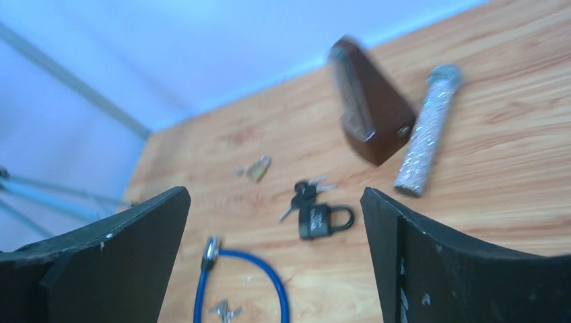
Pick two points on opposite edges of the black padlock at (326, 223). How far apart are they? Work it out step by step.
Actual size ≈ 4.8 cm
Endpoints: (326, 204), (326, 235)
Size in pixels = 235 - 204 = 31 px
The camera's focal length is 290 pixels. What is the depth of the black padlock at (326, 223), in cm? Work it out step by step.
Depth = focal length · actual size / size in pixels = 290 · 4.8 / 31 = 44.9 cm
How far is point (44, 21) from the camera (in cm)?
72.1
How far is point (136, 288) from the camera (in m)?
0.099
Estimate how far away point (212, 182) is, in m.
0.686
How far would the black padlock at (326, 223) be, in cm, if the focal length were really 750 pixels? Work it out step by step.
Depth = focal length · actual size / size in pixels = 750 · 4.8 / 31 = 116.1 cm
